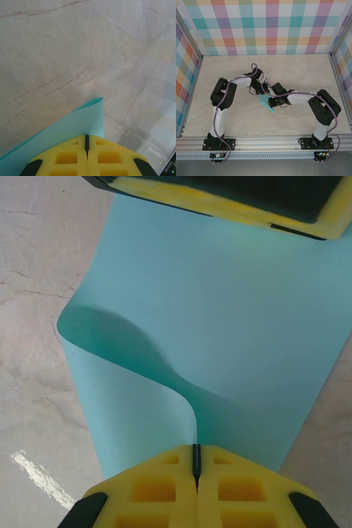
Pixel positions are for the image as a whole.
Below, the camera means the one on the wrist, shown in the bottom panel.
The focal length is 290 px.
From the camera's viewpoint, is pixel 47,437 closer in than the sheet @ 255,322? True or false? false
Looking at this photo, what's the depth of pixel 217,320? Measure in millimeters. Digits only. 96
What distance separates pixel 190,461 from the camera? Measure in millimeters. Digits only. 78
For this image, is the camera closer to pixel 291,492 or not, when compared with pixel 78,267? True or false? true
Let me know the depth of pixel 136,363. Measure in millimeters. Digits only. 108
